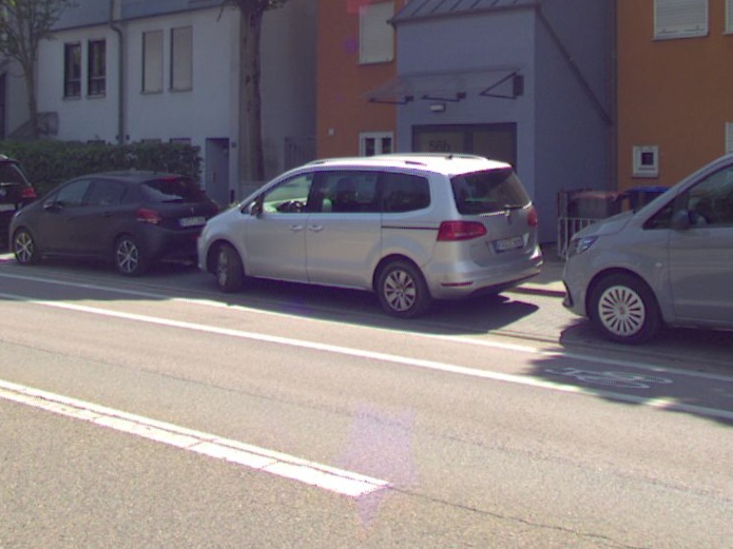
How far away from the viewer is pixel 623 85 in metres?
18.7

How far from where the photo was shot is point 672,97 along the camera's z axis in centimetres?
1812

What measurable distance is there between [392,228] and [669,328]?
10.2 feet

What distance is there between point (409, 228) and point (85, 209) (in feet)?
20.4

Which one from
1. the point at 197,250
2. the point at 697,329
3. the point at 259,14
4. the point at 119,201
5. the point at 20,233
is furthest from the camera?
the point at 259,14

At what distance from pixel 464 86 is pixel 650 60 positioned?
134 inches

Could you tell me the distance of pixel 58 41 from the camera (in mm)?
28384

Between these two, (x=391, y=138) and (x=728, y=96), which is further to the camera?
(x=391, y=138)

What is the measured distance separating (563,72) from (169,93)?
11.5 meters

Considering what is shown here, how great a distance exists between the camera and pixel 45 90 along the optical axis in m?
28.9

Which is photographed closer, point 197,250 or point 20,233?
point 197,250

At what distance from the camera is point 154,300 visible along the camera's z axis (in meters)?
13.1

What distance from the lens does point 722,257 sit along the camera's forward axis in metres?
9.51

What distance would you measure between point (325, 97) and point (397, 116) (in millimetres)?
4813

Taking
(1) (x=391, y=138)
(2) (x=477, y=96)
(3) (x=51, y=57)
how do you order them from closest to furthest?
1. (2) (x=477, y=96)
2. (1) (x=391, y=138)
3. (3) (x=51, y=57)

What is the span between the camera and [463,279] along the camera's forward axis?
1130 centimetres

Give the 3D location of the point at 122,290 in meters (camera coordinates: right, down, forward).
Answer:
(-3.40, 0.21, 14.62)

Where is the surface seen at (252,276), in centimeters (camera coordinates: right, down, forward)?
(-143, 2, 1318)

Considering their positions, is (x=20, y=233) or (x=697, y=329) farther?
(x=20, y=233)

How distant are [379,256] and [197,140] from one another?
14.1m

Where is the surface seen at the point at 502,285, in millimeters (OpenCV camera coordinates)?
(1450, 89, 11452)

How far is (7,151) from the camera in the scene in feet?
85.7

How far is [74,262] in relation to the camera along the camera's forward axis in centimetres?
1577
